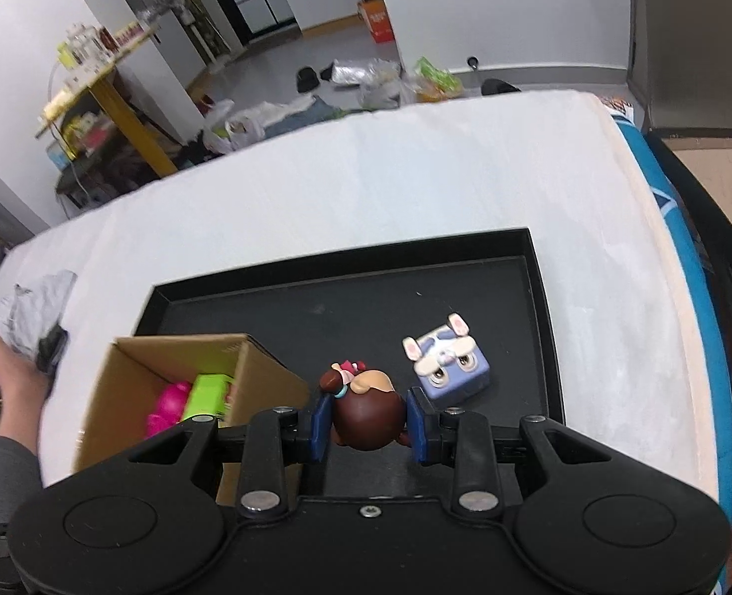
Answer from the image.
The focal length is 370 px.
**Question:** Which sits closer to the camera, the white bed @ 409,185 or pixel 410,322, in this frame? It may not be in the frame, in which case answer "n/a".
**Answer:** Pixel 410,322

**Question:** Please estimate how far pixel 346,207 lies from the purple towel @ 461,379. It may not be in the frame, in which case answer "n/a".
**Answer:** n/a

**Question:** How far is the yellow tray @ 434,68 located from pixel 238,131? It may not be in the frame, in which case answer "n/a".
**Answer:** n/a

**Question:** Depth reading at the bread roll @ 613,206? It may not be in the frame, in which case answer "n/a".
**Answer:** n/a

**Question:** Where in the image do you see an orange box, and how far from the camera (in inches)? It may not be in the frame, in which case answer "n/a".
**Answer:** 378,23, 63.5 inches

